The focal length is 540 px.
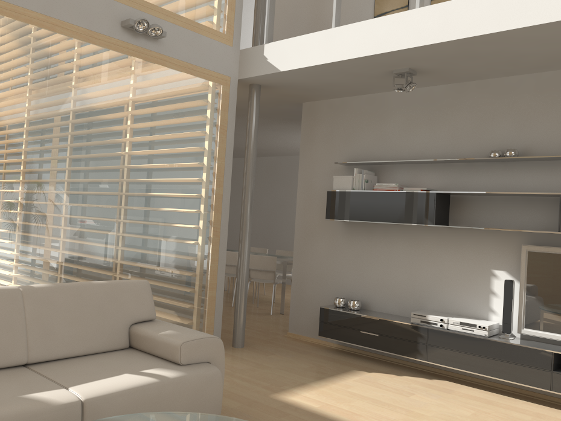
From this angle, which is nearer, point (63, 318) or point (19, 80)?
point (63, 318)

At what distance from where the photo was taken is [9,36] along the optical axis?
3.71 m

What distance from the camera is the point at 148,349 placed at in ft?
10.9

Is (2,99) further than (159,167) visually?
No

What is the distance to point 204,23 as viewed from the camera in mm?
5011

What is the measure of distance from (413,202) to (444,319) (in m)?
1.07

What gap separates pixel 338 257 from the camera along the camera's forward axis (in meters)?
5.76

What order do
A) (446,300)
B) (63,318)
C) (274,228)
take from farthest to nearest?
(274,228) → (446,300) → (63,318)

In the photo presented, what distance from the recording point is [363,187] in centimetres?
532

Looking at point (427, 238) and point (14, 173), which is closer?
point (14, 173)

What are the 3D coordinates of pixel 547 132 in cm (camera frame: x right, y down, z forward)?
(222, -65, 445)

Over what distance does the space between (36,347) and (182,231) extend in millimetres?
2047

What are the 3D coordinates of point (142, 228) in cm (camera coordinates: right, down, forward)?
(-118, 15, 458)

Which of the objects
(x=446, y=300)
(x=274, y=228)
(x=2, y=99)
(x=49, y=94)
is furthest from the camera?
(x=274, y=228)

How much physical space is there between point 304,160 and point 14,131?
321cm

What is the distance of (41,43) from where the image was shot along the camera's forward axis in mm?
3879

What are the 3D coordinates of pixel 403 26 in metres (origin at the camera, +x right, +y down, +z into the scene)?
(0.96, -1.43, 4.15)

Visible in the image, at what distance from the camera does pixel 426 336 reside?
4.74 metres

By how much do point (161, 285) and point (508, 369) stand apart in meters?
2.97

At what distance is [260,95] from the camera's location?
235 inches

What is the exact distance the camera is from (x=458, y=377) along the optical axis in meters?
4.82

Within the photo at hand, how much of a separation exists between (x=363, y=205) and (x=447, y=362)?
161 cm

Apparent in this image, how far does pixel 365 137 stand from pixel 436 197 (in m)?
1.19
